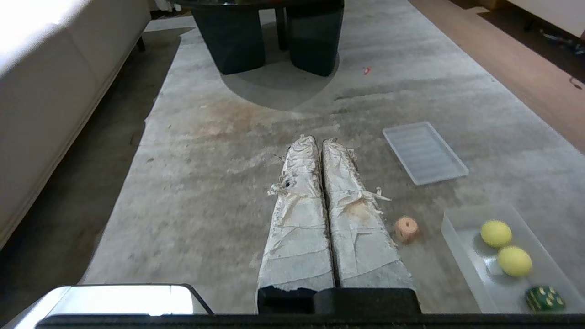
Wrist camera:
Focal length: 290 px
3D dist the sofa at pixel (41, 28) to the smooth round-cornered beige die at pixel (406, 229): 127.4 centimeters
the smooth round-cornered beige die at pixel (406, 229) est. width: 6.8 centimeters
farthest of the sofa at pixel (41, 28) and the smooth round-cornered beige die at pixel (406, 229): the sofa
